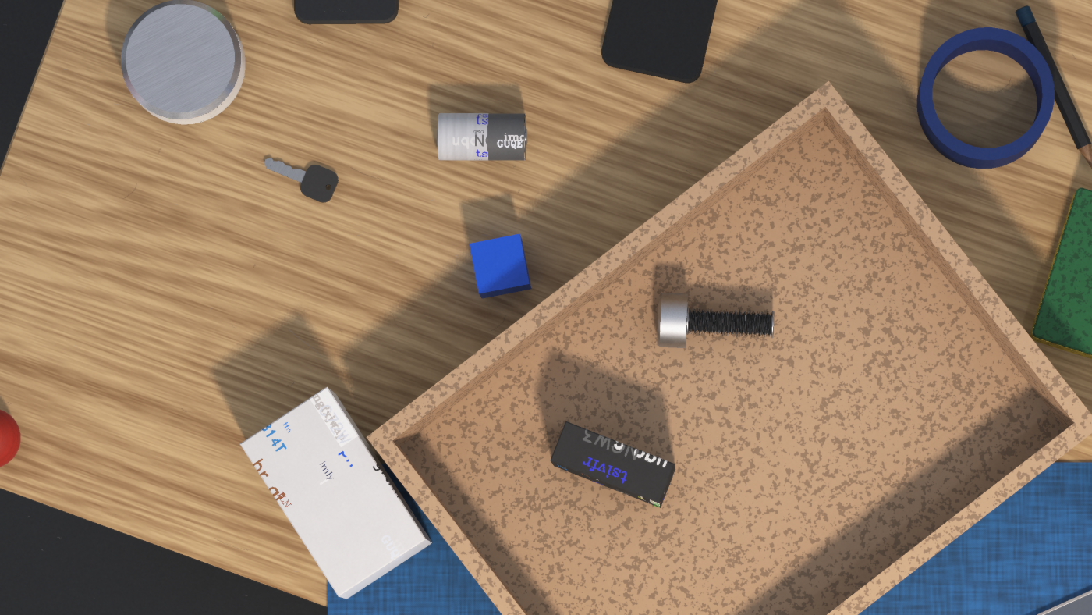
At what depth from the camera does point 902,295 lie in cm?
292.4

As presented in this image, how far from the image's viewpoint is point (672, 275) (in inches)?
115.43

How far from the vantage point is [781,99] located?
9.667ft

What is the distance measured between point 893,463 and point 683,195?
242mm

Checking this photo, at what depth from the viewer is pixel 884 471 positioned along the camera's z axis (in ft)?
9.558

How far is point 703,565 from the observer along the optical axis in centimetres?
291.2

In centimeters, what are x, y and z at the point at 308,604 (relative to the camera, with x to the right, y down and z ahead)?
(-20.2, 25.3, 356.0)

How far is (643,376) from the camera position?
2.926m

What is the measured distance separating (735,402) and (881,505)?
12.4cm

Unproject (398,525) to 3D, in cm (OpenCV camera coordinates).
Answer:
(-10.0, 14.9, 285.7)

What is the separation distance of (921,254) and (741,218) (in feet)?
0.422

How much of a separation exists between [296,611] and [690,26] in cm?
82.7

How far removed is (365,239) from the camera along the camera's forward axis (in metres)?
2.949

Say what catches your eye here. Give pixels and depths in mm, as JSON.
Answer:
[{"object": "battery", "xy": [482, 136], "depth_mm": 2919}]

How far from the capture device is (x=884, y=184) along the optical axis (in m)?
2.868
